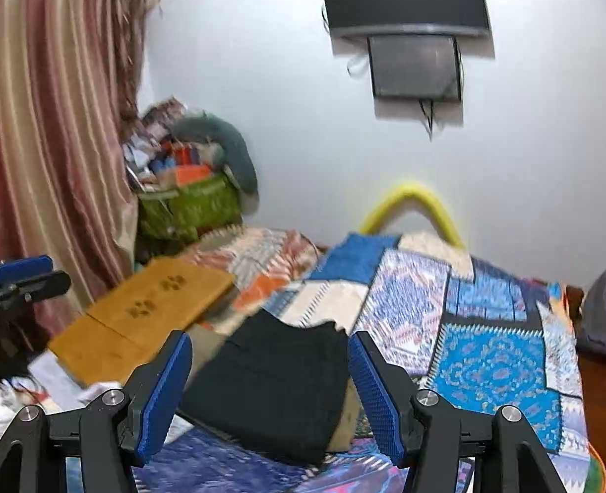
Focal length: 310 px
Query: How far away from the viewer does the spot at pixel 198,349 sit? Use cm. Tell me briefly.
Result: About 52.1 cm from the camera.
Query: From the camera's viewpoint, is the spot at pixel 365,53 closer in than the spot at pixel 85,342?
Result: nope
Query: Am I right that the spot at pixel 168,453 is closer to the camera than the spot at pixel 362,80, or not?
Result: yep
